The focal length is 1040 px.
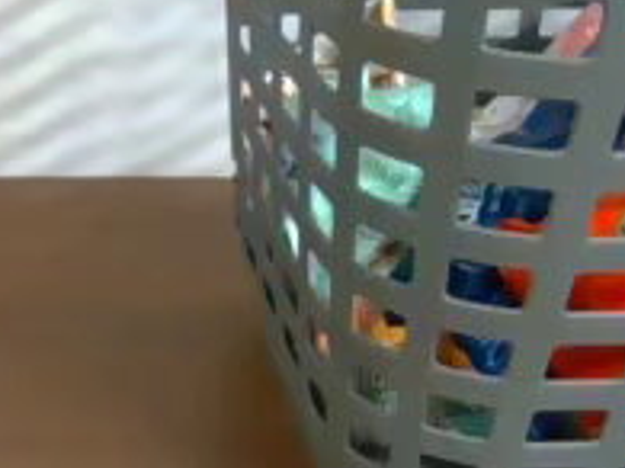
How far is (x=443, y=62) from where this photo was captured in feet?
0.829

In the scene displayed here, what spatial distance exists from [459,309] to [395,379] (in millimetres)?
34

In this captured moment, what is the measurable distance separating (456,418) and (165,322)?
19.9 cm

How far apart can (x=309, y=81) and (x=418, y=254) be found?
63mm

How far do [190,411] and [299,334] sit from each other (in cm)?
7.5

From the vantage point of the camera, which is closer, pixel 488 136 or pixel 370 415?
pixel 488 136

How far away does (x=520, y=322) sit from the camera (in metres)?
0.284

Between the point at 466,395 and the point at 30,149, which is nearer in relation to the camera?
the point at 466,395

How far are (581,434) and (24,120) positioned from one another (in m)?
0.388

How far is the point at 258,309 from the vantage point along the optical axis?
497 millimetres

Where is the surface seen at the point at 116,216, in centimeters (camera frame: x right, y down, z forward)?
(-10.9, -1.0, 57.3)

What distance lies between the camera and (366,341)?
0.308m

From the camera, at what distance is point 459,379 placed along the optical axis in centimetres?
29.7

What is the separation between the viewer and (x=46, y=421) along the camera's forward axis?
40.0cm

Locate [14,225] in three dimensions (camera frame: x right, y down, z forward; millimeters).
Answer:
(-162, -5, 552)

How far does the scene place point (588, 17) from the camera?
25.6cm

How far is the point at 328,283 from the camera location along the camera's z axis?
0.329m

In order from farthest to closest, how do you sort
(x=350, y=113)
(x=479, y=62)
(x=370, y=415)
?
(x=370, y=415) > (x=350, y=113) > (x=479, y=62)

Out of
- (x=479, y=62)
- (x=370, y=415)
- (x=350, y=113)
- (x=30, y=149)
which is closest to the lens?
(x=479, y=62)

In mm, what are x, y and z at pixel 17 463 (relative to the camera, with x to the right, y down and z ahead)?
(-111, 86, 375)

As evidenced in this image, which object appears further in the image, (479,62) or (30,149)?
(30,149)

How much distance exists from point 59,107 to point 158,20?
75 mm

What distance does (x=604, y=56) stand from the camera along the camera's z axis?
0.245 metres
